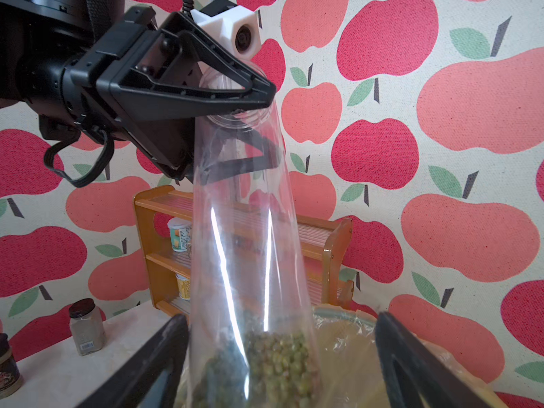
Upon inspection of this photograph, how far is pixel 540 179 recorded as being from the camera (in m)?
0.318

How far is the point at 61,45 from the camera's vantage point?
0.525 ft

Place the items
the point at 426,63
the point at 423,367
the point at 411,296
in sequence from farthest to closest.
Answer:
1. the point at 411,296
2. the point at 426,63
3. the point at 423,367

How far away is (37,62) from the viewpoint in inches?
6.18

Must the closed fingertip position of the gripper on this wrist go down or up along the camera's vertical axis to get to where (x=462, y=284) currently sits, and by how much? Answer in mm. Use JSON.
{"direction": "down", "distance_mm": 90}

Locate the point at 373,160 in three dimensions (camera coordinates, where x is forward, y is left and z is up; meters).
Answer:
(0.477, -0.218, 0.087)

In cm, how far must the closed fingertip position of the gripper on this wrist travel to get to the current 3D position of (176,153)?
12.4

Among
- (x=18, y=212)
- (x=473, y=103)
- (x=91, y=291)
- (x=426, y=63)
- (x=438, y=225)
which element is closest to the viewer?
(x=473, y=103)

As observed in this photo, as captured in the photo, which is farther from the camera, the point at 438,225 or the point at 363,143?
the point at 363,143

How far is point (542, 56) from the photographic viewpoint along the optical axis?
11.59 inches

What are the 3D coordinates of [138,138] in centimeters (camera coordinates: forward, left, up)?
(14.4, 8.2, 3.8)

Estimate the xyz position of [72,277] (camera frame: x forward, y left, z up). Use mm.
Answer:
(604, 507, -174)

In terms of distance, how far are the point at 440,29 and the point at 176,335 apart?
0.524 metres

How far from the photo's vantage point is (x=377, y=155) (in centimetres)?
47.1

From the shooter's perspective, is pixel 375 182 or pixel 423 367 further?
pixel 375 182

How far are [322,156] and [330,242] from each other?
0.310 meters

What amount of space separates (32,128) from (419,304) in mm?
888

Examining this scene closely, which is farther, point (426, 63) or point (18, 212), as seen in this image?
point (18, 212)

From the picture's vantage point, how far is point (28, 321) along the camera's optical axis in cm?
56.7

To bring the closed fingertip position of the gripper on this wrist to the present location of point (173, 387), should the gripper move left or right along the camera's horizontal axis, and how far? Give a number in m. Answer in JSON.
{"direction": "left", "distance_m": 0.040}

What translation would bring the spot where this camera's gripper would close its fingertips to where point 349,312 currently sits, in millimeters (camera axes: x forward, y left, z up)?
(141, -77, -57)

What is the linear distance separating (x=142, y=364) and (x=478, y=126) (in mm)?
495

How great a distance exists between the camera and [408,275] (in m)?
0.473

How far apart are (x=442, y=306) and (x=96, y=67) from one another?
589 millimetres

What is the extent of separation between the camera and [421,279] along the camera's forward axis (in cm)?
45.7

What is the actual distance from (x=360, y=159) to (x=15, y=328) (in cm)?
86.8

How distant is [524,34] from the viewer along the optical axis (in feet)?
0.989
